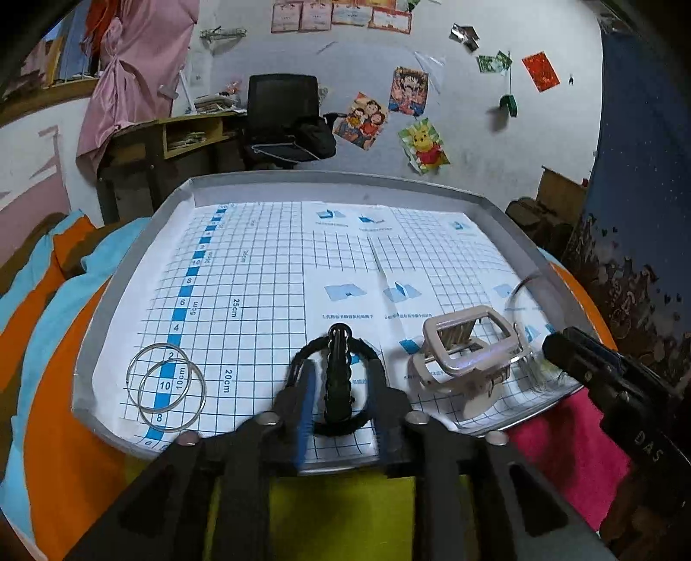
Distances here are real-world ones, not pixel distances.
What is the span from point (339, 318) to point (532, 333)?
0.501 feet

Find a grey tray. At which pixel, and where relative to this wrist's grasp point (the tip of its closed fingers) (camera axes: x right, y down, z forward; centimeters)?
(130,267), offset (-14.5, -5.7, 0.9)

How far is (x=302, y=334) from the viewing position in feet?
0.48

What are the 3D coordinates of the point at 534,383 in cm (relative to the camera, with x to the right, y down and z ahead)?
(12.8, 5.5, 13.5)

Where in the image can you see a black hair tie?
[302, 358]

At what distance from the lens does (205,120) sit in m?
0.87

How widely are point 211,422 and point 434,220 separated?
0.882ft

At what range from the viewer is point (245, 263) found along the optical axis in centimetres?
18.1

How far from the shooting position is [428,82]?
129.1 cm

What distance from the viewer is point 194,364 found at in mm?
126

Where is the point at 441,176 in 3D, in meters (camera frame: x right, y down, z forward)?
(0.750, -0.925, 1.738)

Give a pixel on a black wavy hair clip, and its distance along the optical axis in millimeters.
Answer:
(338, 376), 124 millimeters

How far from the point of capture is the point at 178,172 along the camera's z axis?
3.973 ft

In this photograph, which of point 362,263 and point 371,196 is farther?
point 371,196

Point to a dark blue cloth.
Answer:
(639, 215)

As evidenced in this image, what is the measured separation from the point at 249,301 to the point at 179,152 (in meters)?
0.97

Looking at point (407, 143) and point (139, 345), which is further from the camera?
point (407, 143)

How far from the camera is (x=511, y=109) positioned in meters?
1.23

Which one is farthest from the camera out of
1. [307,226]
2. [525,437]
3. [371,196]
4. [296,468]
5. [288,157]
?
[288,157]

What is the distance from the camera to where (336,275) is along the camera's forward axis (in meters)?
0.18

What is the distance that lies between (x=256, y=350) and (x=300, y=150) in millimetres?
1331
